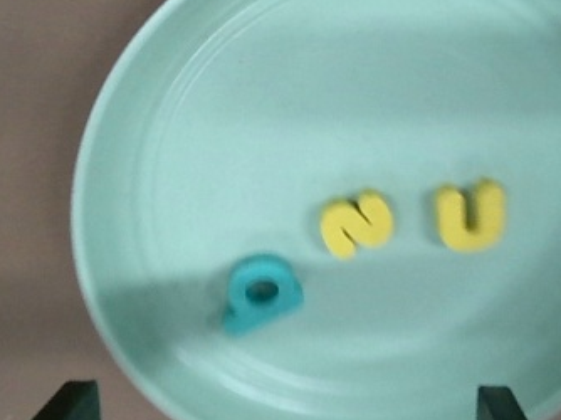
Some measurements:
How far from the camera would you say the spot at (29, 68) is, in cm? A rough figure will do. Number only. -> 21
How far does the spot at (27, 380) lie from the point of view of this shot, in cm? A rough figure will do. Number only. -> 25
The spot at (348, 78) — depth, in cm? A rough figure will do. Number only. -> 21
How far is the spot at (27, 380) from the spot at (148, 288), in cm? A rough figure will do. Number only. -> 7
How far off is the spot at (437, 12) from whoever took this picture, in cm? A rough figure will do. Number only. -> 20
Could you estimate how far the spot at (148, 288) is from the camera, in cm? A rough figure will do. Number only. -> 23
